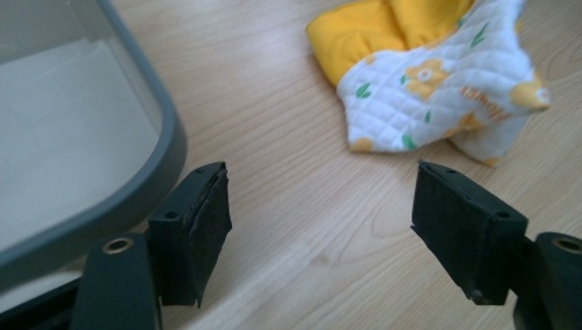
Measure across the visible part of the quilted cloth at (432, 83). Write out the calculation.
Actual size ≈ 12.6 cm
Endpoints: (332, 83), (541, 83)
Size in the image = 541 - 332 = 209 px
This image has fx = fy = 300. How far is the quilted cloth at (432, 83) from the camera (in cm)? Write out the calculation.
Depth = focal length × actual size / size in the image = 300 × 12.6 / 209 = 18.1 cm
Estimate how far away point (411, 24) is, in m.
0.226
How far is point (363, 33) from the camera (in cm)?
23.4
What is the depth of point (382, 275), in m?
0.163
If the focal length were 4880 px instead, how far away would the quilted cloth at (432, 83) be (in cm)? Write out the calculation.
Depth = focal length × actual size / size in the image = 4880 × 12.6 / 209 = 294.2 cm
